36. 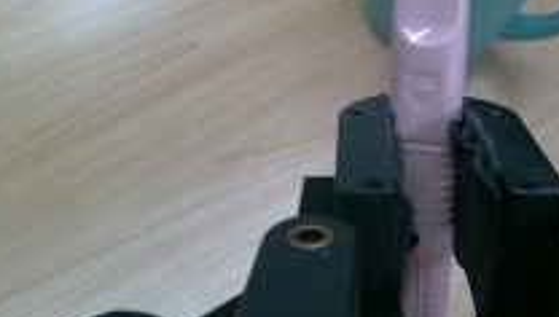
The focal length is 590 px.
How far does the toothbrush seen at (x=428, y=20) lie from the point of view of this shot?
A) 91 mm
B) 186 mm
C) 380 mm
A

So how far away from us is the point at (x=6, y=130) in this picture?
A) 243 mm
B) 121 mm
A

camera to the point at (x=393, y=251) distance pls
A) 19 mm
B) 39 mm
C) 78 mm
C

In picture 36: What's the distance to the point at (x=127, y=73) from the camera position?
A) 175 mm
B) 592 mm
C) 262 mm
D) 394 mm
C

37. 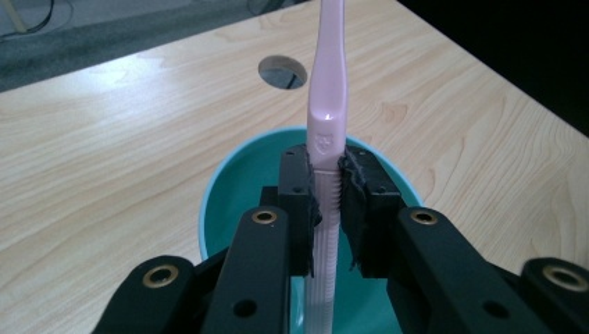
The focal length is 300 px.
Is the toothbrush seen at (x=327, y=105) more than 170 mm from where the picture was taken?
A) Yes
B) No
B

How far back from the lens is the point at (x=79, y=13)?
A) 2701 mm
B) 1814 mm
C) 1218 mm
C

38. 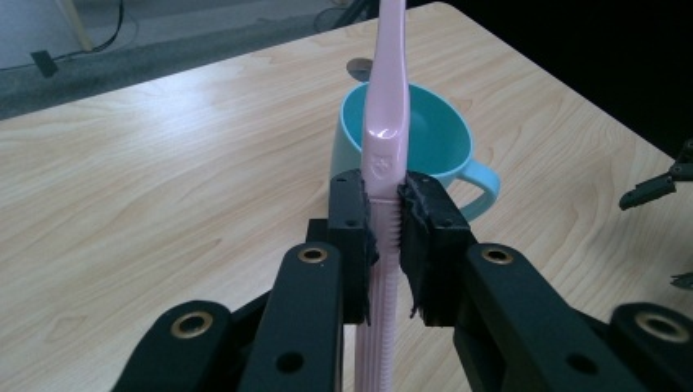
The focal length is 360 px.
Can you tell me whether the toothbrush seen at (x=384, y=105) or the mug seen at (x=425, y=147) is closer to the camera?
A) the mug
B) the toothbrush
B

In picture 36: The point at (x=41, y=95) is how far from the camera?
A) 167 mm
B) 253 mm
B

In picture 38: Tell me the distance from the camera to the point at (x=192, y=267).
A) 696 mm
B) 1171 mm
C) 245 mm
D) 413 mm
C

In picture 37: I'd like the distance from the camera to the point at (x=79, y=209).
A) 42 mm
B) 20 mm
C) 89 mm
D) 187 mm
D

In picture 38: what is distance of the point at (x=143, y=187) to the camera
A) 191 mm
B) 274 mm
B

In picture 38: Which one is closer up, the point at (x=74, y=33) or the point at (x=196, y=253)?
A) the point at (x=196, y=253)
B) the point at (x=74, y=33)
A

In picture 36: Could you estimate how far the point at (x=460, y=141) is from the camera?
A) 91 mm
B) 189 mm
A

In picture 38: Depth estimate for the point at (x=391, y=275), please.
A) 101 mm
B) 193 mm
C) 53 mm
A

